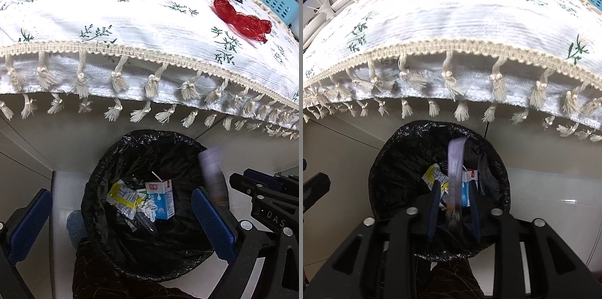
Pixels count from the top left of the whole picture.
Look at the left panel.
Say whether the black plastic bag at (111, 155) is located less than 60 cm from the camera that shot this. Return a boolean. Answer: true
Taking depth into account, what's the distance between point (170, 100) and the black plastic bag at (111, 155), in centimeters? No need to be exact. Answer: 15 cm
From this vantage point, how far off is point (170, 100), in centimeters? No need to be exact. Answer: 17 cm
